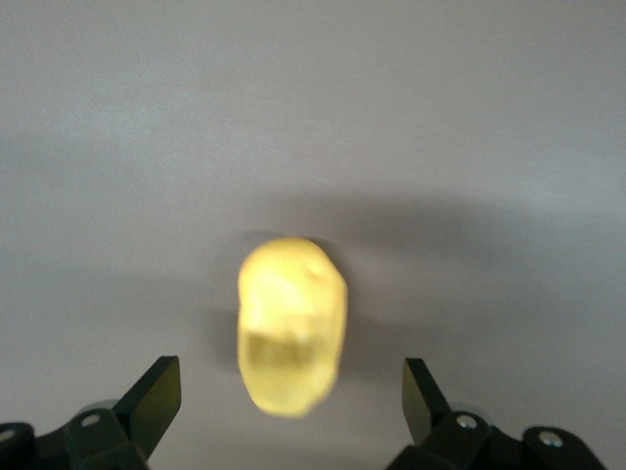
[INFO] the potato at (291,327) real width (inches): 2.0
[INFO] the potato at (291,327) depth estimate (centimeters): 16.8
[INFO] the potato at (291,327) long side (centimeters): 8.4
